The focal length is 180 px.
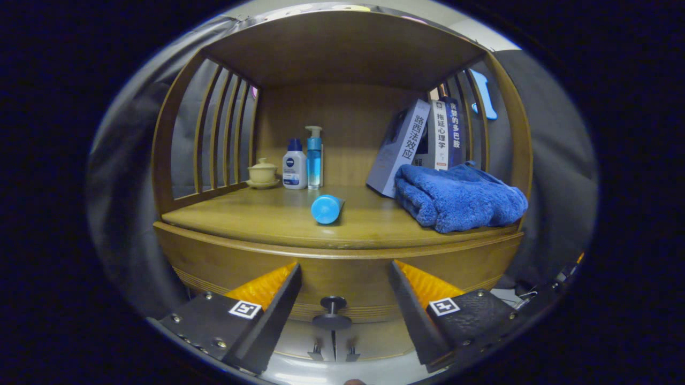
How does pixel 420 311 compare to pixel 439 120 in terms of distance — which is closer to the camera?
pixel 420 311

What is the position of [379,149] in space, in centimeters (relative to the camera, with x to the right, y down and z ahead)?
(9.4, -16.7, 48.9)

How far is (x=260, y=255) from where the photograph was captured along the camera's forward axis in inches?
5.57

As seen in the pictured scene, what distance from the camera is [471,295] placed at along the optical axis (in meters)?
0.066

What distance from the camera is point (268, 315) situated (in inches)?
2.57

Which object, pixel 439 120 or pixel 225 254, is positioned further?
pixel 439 120

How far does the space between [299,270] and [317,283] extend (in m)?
0.026

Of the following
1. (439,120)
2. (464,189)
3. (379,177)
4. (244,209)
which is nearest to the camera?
(464,189)

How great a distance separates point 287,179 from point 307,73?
357 millimetres

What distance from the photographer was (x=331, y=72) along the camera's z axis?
361 millimetres

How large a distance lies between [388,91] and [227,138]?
1.598 ft

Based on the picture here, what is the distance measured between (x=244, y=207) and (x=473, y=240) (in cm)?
32.1

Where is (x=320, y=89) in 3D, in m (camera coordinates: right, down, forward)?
(-0.084, -0.396, 0.441)

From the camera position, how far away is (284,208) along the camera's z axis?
256 mm

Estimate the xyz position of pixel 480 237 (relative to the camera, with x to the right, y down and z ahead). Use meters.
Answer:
(0.158, 0.052, 0.161)

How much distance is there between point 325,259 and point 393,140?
35.7cm

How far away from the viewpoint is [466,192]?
0.163 m

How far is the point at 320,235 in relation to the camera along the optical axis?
170mm

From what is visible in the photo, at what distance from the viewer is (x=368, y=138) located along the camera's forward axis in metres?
0.485

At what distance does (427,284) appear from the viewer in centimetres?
10.0

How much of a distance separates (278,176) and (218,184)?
0.665 feet

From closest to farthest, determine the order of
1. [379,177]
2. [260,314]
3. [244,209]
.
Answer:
[260,314] < [244,209] < [379,177]

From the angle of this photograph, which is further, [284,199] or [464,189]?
[284,199]
